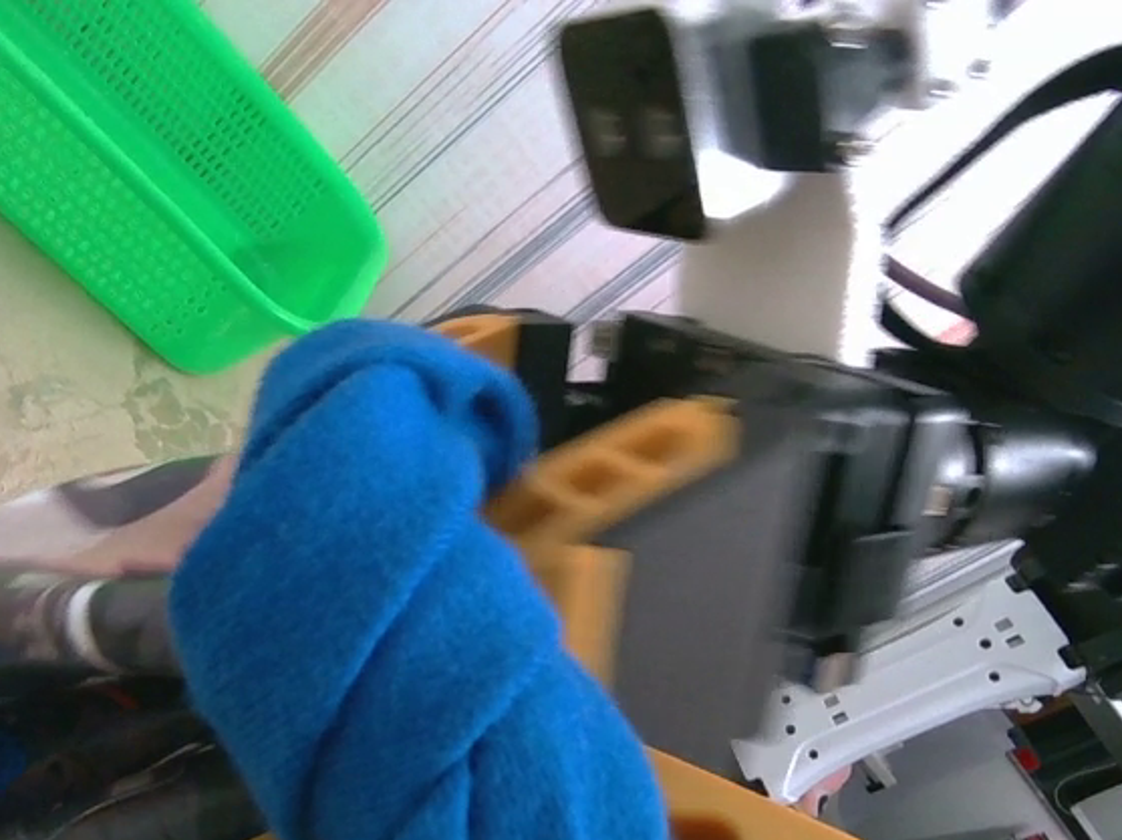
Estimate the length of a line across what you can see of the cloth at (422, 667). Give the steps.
Physical size ≈ 2.8 cm
Edge pixels: (220, 735), (556, 623)
Size in pixels = sqrt((556 - 220)^2 + (735 - 623)^2) = 354 px
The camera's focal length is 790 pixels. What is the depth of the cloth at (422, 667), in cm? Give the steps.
Depth = focal length * physical size / size in pixels = 790 * 2.8 / 354 = 6.2 cm
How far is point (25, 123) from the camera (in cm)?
39.0
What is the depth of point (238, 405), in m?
0.53
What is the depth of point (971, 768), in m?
2.72
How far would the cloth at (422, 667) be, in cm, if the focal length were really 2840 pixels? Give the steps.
Depth = focal length * physical size / size in pixels = 2840 * 2.8 / 354 = 22.5 cm
